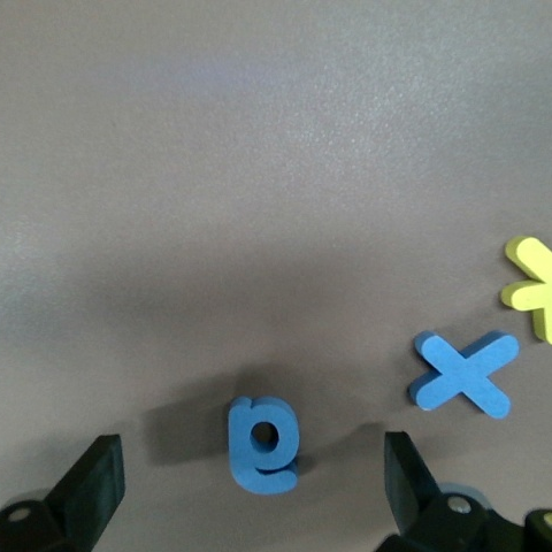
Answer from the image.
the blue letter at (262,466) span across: 0.9 inches
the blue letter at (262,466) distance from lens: 5.9 inches
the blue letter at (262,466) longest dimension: 1.3 inches
